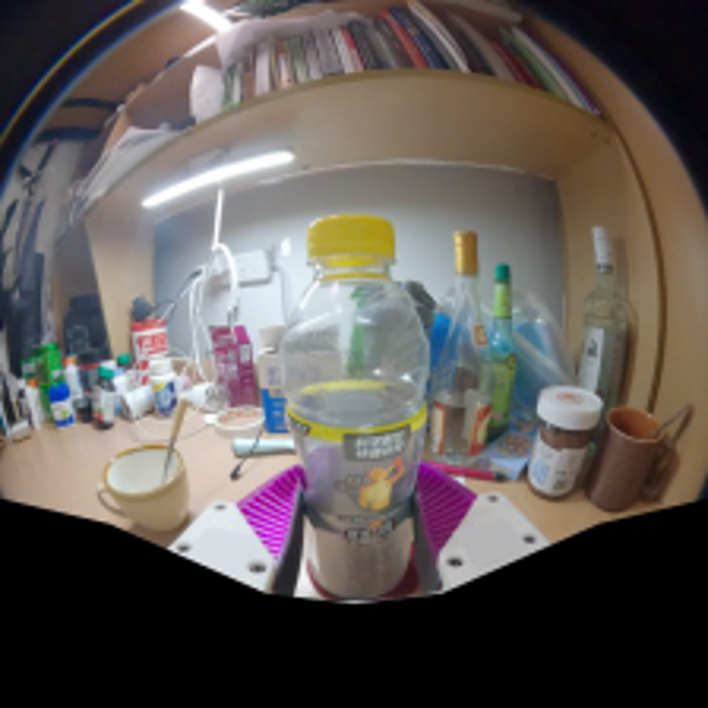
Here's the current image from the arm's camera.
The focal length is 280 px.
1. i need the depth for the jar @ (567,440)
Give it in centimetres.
Roughly 19.9 centimetres from the viewpoint.
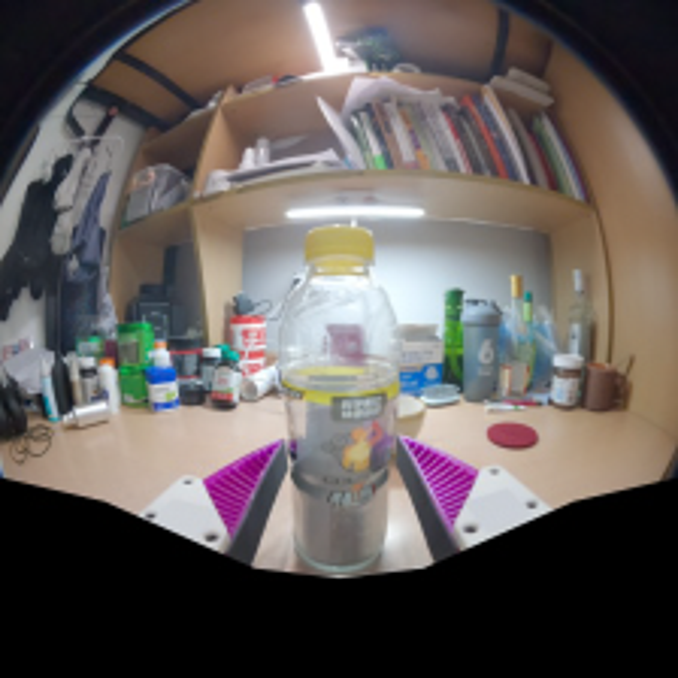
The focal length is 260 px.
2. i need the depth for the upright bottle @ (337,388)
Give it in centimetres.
Roughly 12.6 centimetres from the viewpoint.
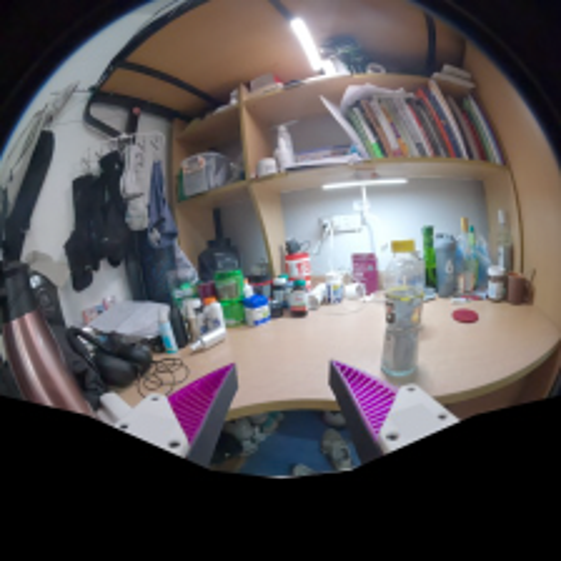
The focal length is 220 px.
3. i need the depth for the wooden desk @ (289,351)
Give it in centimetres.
Roughly 48.9 centimetres from the viewpoint.
